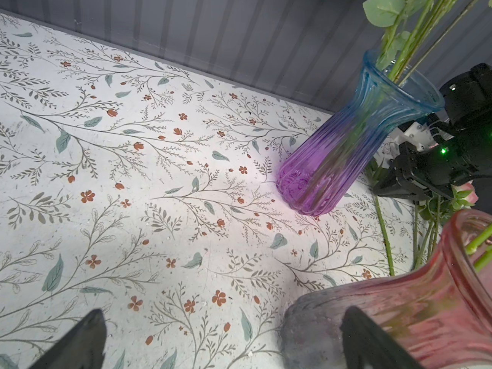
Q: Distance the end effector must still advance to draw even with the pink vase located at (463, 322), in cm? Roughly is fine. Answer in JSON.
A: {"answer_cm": 3}
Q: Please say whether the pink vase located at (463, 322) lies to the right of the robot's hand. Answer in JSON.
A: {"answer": true}
